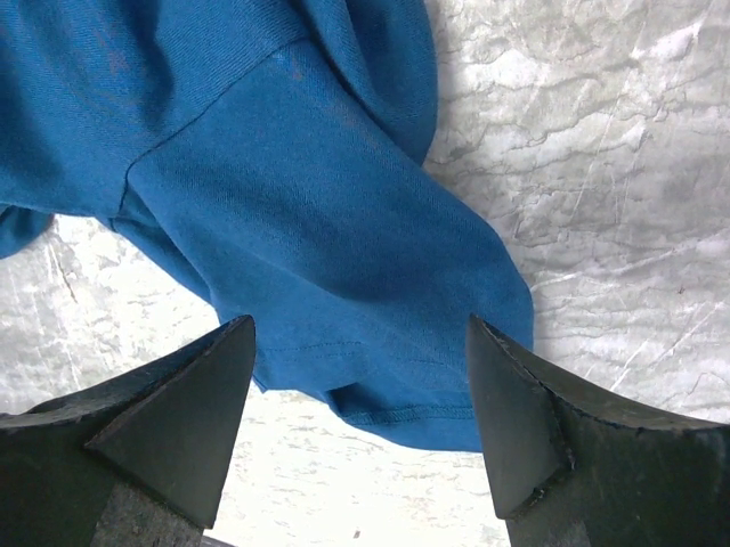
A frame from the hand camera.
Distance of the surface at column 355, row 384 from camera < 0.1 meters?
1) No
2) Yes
1) No
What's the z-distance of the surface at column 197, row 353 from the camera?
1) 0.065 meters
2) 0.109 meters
2) 0.109 meters
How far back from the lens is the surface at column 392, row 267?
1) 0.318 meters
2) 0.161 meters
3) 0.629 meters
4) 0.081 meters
2) 0.161 meters
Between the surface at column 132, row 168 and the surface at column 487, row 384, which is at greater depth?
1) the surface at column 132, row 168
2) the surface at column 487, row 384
1) the surface at column 132, row 168
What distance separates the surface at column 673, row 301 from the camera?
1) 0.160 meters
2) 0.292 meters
1) 0.160 meters
